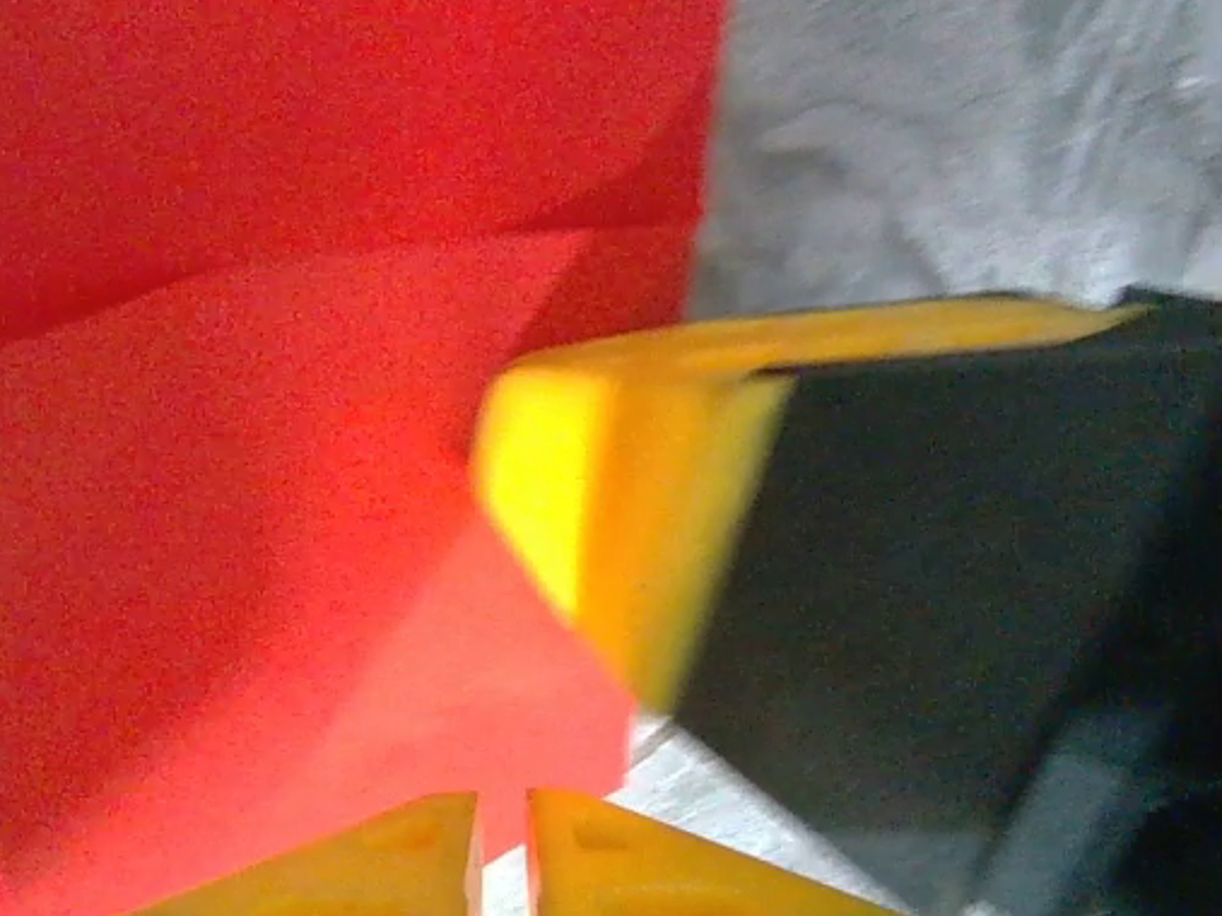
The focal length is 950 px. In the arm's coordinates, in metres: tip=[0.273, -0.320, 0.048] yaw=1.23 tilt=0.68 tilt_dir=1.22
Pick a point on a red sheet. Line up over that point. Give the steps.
Red sheet: at (59, 112)
Going straight down, the gripper lands at: (331, 681)
Offset right in the image ≈ -0.019 m
Offset up in the image ≈ 0.066 m
Image right, in the arm's axes = (cos(yaw), sin(yaw)) = (cos(1.23), sin(1.23)) = (0.334, 0.942)
Image up, in the arm's axes = (-sin(yaw), cos(yaw)) = (-0.942, 0.334)
Move = offset right × image right + offset up × image up = -0.019 × (0.334, 0.942) + 0.066 × (-0.942, 0.334) = (-0.069, 0.004) m
New position = tip + move = (0.273, -0.320) + (-0.069, 0.004) = (0.204, -0.316) m
Distance to move = √((-0.069)² + 0.004²) = 0.069 m
Lined up before moving (within 0.02 m)? 0.069 ≥ 0.02, so no
